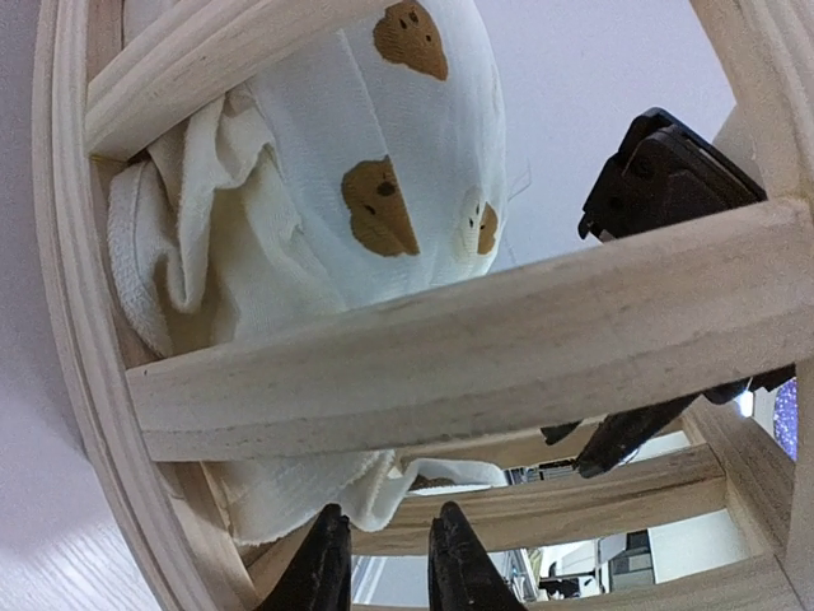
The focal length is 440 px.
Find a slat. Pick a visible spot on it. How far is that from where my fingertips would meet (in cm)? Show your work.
Where the fingertips would meet: pixel (391, 523), depth ≈ 9.3 cm
Slat: pixel (668, 312), depth ≈ 5.3 cm
Ahead = object depth - fingertip depth = 5.3 - 9.3 = -4.0 cm
Right of the fingertips ≈ 3.9 cm
Down from the fingertips ≈ -5.1 cm
Straight-line distance = √(ahead² + right² + down²) = √((-4.0)² + 3.9² + (-5.1)²) = 7.6 cm
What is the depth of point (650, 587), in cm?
7.8
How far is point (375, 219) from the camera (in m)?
0.121
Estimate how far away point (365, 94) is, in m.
0.116
